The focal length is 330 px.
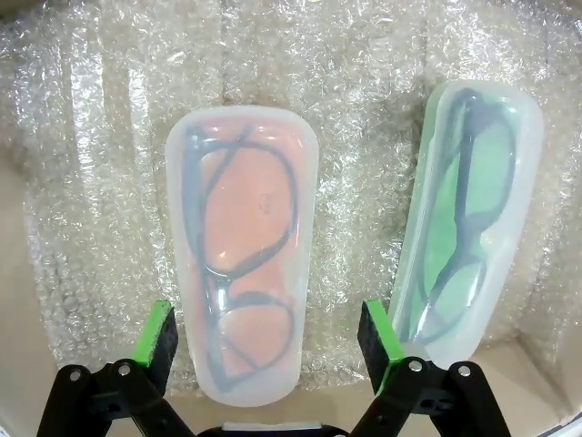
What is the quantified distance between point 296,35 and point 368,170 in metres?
0.068

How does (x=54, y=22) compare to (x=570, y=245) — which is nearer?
(x=54, y=22)

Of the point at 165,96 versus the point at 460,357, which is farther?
the point at 460,357

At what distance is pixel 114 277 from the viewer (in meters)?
0.167

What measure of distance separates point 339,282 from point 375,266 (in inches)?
0.82

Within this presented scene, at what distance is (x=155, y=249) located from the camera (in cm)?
16.1

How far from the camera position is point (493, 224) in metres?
0.140

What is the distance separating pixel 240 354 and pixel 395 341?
0.099 m

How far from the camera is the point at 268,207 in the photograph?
5.98 inches

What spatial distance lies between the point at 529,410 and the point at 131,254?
27.0 cm

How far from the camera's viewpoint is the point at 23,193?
142mm

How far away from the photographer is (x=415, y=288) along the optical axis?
0.493ft

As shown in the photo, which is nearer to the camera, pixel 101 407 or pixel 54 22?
pixel 101 407

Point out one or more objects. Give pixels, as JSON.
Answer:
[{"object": "mint-green translucent glasses case", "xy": [467, 218]}]

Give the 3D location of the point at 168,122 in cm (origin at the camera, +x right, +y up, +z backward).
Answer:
(-5.4, 4.5, -13.4)

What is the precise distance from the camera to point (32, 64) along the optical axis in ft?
0.370

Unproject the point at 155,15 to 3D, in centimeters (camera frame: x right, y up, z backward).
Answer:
(-5.7, 8.8, -11.1)

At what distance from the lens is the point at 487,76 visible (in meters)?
0.126
